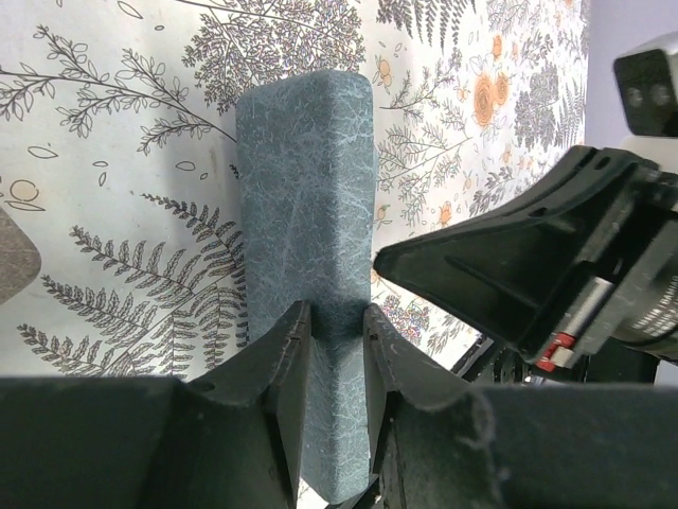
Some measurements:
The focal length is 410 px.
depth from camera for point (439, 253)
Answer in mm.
roughly 202 millimeters
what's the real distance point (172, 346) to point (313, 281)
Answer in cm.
roughly 8.0 centimeters
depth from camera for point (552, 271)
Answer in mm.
roughly 191 millimeters
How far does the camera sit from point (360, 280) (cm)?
roughly 14.2 centimeters
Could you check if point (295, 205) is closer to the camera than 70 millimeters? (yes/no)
no
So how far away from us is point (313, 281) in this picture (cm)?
roughly 14.8 centimeters
